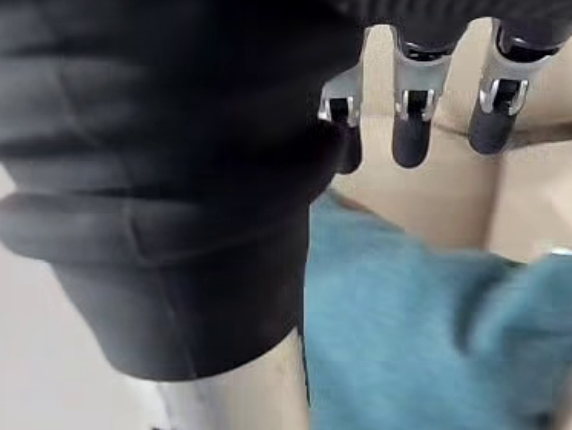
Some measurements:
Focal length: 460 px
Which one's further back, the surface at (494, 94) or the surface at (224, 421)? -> the surface at (494, 94)
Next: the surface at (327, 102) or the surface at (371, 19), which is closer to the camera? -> the surface at (371, 19)
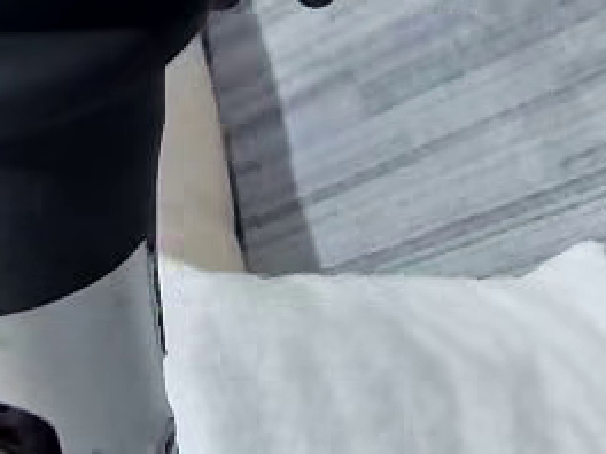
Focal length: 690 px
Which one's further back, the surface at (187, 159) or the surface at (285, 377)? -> the surface at (187, 159)
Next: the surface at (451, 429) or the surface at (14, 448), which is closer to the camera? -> the surface at (14, 448)
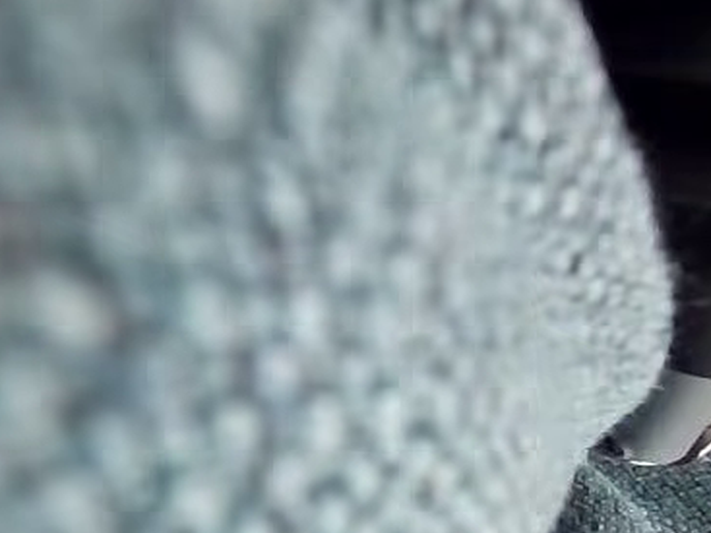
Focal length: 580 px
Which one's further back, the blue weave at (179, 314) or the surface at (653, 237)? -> the surface at (653, 237)
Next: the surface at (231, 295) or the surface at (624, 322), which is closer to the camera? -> the surface at (231, 295)
